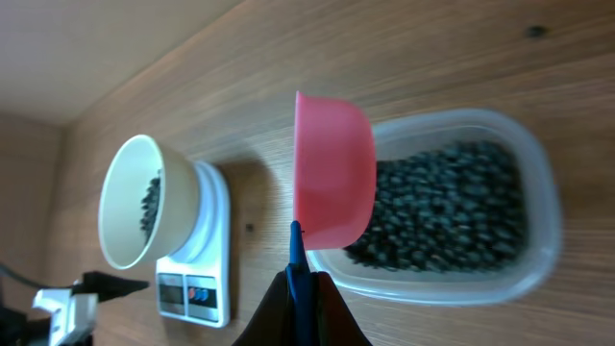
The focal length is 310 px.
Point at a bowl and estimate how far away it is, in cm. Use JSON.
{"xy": [144, 158], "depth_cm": 44.2}
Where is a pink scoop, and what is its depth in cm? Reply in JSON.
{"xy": [333, 137], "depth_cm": 13.1}
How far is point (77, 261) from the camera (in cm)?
72.6
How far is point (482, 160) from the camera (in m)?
0.212
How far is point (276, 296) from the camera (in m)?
0.074
